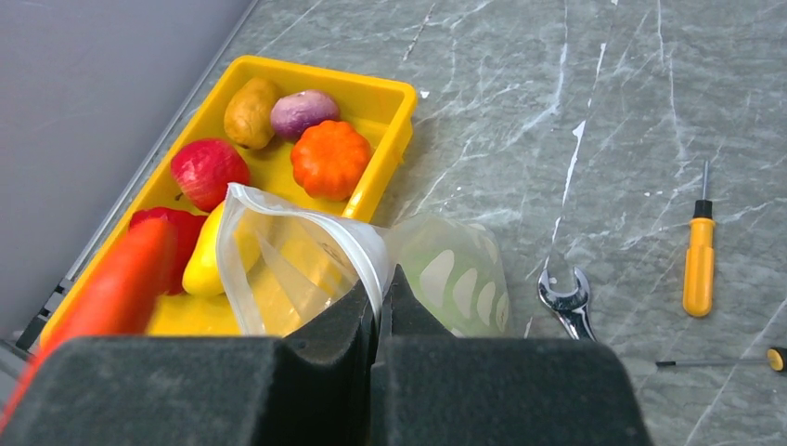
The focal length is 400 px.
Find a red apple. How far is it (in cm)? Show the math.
Position in the image: (209, 166)
Opposite edges: (182, 189), (235, 151)
Size in pixels = sqrt((235 - 182)**2 + (189 - 151)**2) = 65 px
Physical size ~ 6.6 cm
Depth = focal length * physical size / size in pixels = 400 * 6.6 / 65 = 40.6 cm
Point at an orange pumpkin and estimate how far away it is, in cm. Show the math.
Position in the image: (331, 150)
Opposite edges: (309, 195), (347, 123)
Size in pixels = sqrt((347 - 309)**2 + (195 - 123)**2) = 81 px
Physical size ~ 8.2 cm
Depth = focal length * physical size / size in pixels = 400 * 8.2 / 81 = 40.5 cm
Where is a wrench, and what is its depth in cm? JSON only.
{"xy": [566, 304], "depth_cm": 33.7}
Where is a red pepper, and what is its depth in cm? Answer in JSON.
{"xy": [187, 222], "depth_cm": 40.4}
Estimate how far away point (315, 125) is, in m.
0.406
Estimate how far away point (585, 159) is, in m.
0.395
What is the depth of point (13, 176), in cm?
44.8
